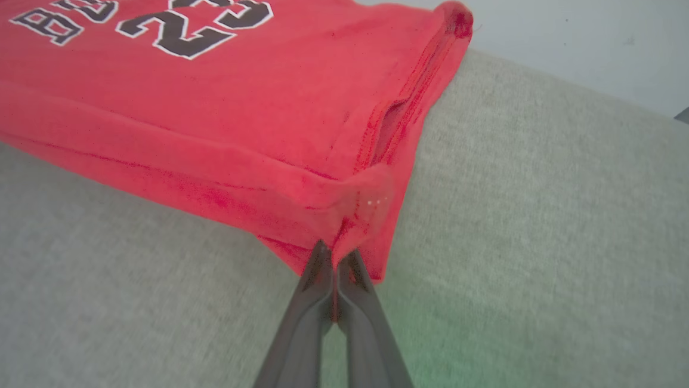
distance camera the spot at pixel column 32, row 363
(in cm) 11.4 centimetres
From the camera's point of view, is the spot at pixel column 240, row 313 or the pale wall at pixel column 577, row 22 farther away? the pale wall at pixel column 577, row 22
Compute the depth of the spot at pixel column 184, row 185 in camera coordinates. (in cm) 14.0 centimetres
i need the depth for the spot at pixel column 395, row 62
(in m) 0.184 metres
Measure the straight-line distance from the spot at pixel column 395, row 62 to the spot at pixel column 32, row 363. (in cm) 23.9 centimetres
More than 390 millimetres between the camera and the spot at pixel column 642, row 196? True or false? false
